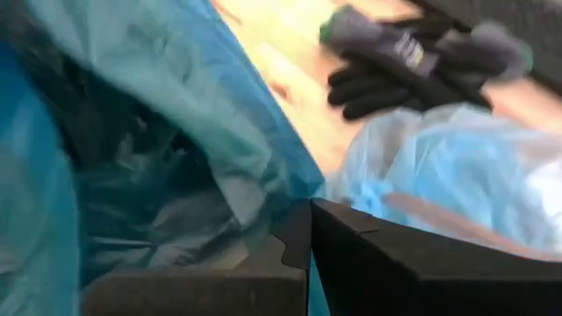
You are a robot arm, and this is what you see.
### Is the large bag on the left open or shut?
Open

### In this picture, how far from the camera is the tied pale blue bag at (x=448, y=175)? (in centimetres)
17.0cm

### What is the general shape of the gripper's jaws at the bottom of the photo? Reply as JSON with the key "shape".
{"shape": "angular and blocky"}

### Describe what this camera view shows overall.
A large teal-blue plastic bag fills the left side, and a crumpled pale blue bag lies to the right on a light wood-coloured surface. Something black and grey that looks like a pair of gloves lies near the top right. The dark jaws of the gripper show at the bottom edge, and the picture is blurry.

